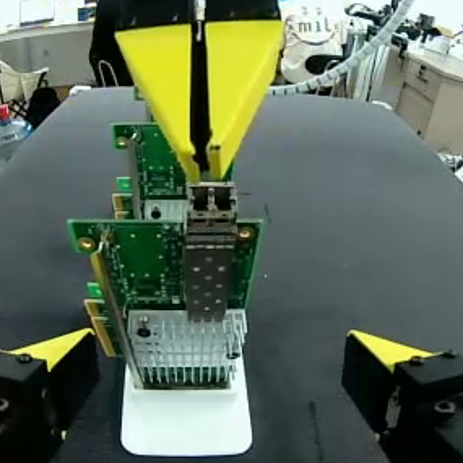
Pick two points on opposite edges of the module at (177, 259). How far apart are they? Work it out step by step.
Physical span ≈ 6.4 cm
Edge pixels: (73, 244), (252, 270)
Span in the image = √((252 - 73)² + (270 - 244)²) = 181 px
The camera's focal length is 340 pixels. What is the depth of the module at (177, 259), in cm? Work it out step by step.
Distance = focal length × physical span / span in the image = 340 × 6.4 / 181 = 12.0 cm
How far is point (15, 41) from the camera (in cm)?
243.8
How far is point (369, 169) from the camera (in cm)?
45.6
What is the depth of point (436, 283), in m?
0.288
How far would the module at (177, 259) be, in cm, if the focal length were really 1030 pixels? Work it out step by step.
Distance = focal length × physical span / span in the image = 1030 × 6.4 / 181 = 36.4 cm
